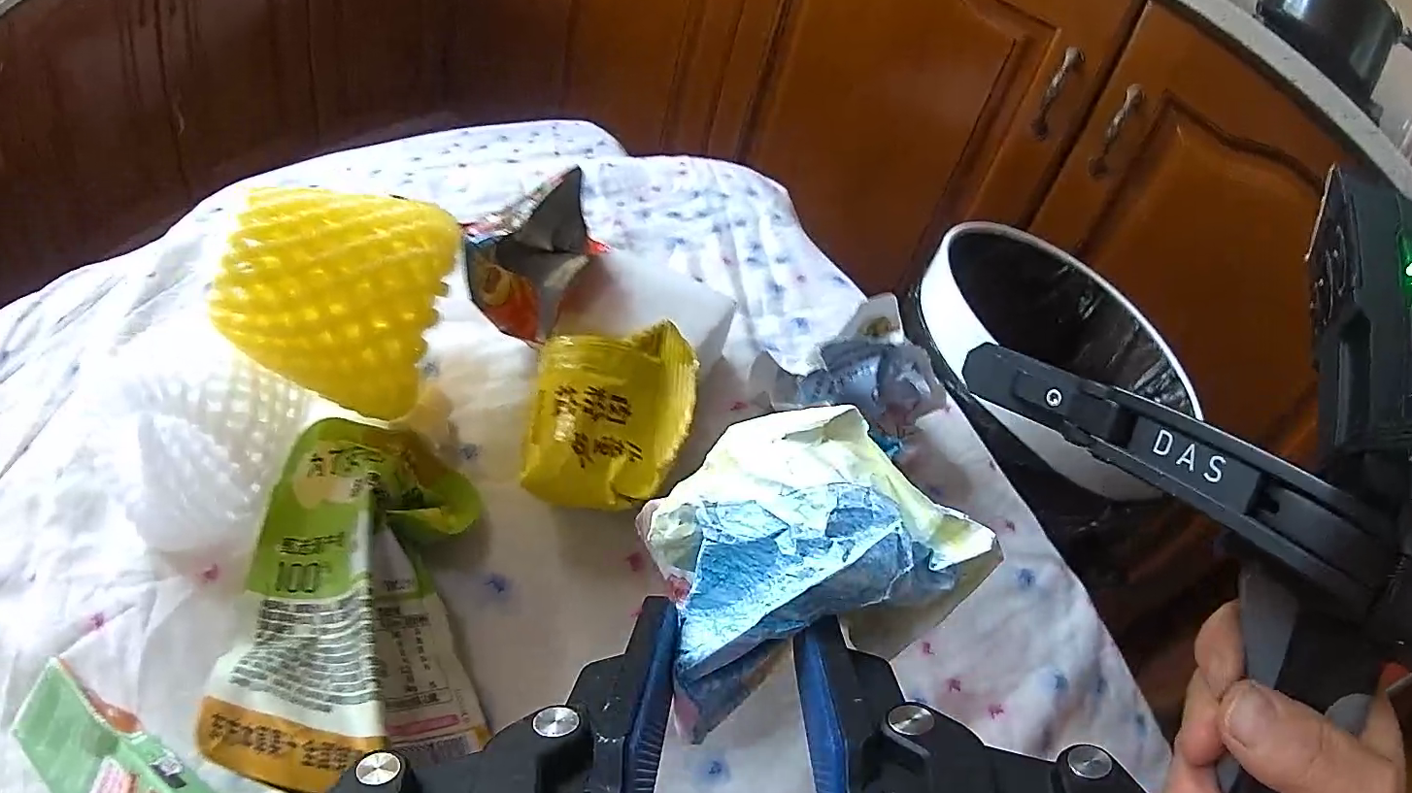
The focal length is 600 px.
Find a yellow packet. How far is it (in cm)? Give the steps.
Pixel: (615, 401)
Endpoints: (534, 399), (690, 426)
Span in pixels = sqrt((690 - 534)**2 + (426 - 399)**2) = 158 px
True span ~ 4.4 cm
Distance from the camera = focal length * true span / span in pixels = 600 * 4.4 / 158 = 16.7 cm
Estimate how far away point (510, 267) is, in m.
0.179
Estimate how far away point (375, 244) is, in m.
0.132
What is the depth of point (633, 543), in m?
0.188
